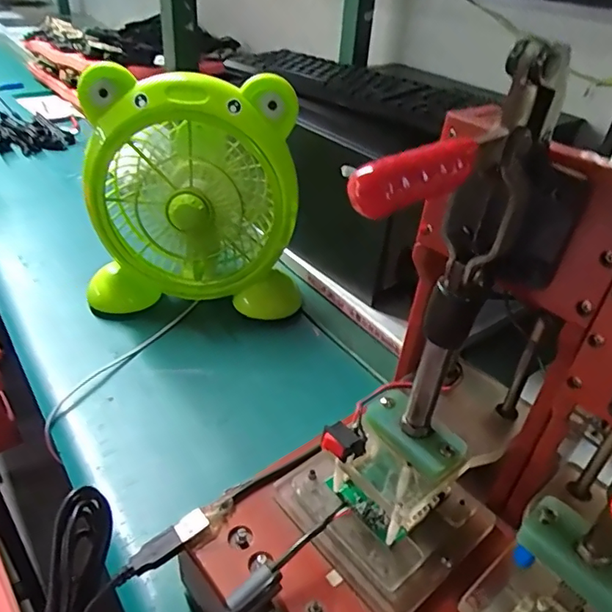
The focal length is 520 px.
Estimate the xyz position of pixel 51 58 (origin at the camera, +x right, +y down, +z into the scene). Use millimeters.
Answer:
(-680, -662, 1385)

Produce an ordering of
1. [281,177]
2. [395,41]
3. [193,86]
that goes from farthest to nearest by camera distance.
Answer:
1. [395,41]
2. [281,177]
3. [193,86]

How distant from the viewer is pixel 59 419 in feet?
1.631

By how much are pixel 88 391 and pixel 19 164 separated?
2.266 feet

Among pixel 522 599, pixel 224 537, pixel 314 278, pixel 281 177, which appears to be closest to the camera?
pixel 522 599

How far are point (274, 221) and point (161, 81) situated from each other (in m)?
0.187

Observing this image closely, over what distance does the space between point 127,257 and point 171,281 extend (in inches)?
2.31

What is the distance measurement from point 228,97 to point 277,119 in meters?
0.059

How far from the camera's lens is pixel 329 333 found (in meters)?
0.629

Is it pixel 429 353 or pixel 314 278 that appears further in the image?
pixel 314 278

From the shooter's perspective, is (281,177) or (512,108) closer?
(512,108)

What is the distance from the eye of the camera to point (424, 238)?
0.308m

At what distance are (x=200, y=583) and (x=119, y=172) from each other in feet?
1.583

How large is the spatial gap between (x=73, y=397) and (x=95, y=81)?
1.083 ft

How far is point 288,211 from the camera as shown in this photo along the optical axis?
59.5 cm

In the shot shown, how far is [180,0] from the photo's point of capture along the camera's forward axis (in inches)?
28.65

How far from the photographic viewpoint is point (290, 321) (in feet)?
2.114

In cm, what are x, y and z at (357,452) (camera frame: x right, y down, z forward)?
(3.0, 8.7, 30.7)

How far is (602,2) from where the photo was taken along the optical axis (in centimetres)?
64.4

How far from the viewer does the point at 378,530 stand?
1.037 feet

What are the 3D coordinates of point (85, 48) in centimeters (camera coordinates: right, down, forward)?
(-52.9, -61.7, 124.2)

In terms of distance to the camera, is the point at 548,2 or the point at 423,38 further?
the point at 423,38

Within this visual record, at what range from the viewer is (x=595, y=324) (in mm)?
246
